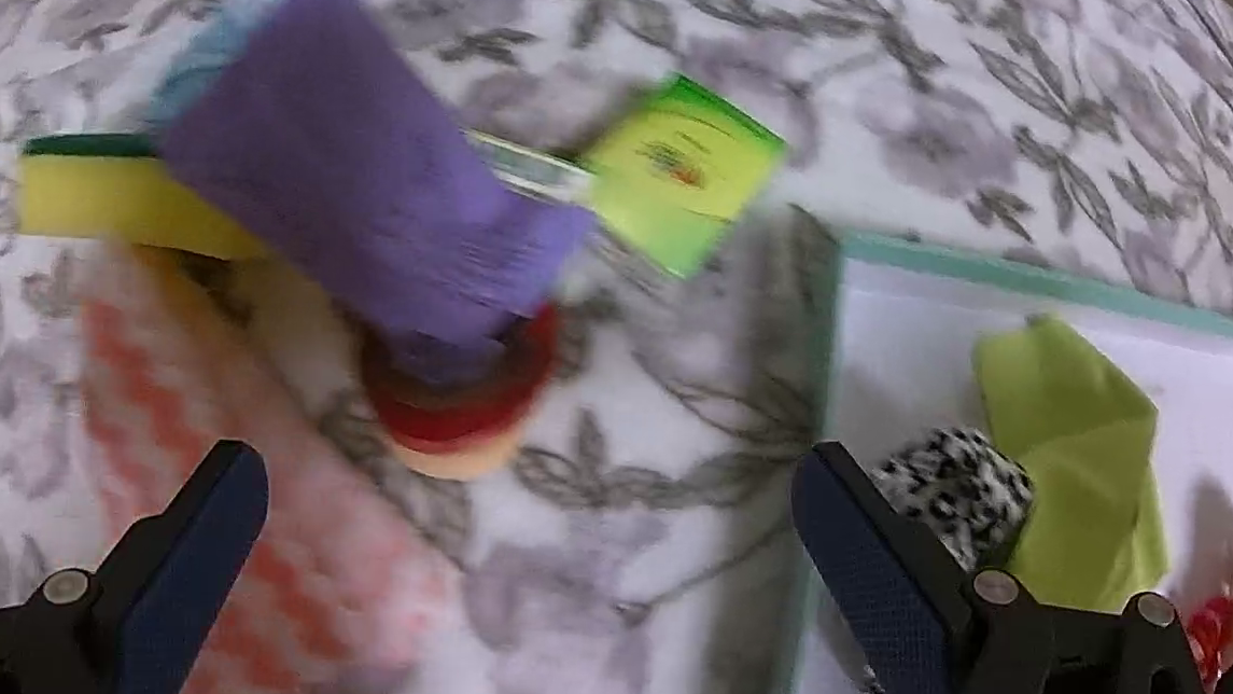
### Give me the width of the green packet @ <686, 162>, please. No need to be exact.
48 millimeters

### Check which of the purple cloth @ <321, 142> and the green cloth @ <1063, 410> is farther from the camera.
the green cloth

### Distance of the yellow sponge @ <70, 196> from the lens? No need to be exact.
156 millimeters

